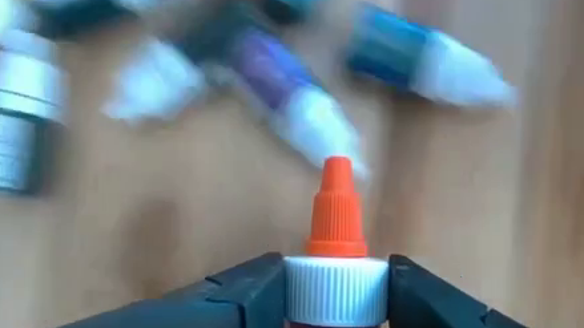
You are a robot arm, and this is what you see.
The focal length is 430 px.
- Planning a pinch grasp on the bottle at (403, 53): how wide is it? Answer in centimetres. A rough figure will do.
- 2 cm
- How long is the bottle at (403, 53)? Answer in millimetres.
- 51 mm
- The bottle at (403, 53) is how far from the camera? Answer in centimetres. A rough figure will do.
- 12 cm
